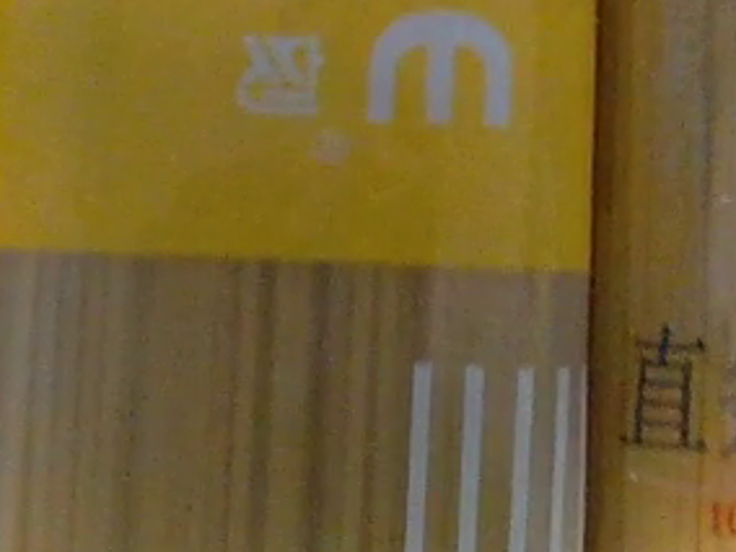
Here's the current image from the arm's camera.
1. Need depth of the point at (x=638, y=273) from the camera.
That's 12 centimetres.
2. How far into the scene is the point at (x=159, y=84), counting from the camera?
I'd estimate 11 centimetres.
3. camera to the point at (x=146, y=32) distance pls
It's about 11 centimetres away.
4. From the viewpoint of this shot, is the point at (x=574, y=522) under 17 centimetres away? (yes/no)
Yes
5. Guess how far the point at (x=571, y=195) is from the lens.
About 12 centimetres.
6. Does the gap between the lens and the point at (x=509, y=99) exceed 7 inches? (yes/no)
No
